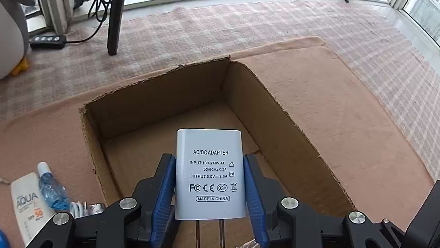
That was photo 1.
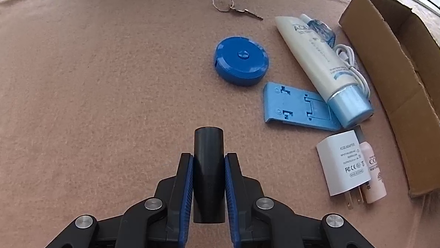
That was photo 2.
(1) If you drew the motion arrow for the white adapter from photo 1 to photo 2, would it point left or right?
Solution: Right
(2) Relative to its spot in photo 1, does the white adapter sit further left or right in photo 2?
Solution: Right
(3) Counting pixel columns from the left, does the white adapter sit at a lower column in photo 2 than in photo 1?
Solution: No
